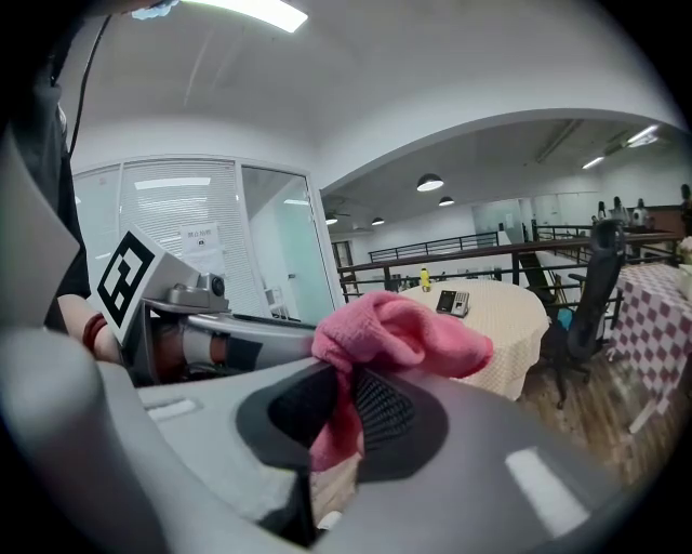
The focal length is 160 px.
Question: Report the depth value at the spot at [454, 209]. Measure in cm. Round it.
Answer: 605 cm

Question: Which object lies further away from the lens, the yellow bottle @ [424, 280] or the spot at [484, 222]?
Answer: the spot at [484, 222]

Question: Camera distance of the spot at [328, 134] in cm? Round it.
Answer: 201 cm

Question: Determine whether the spot at [491, 196] is positioned farther from the camera than the spot at [248, 180]. Yes or no?
Answer: yes

Question: I want the one farther from the camera, the spot at [475, 235] or the spot at [228, 186].
Answer: the spot at [475, 235]

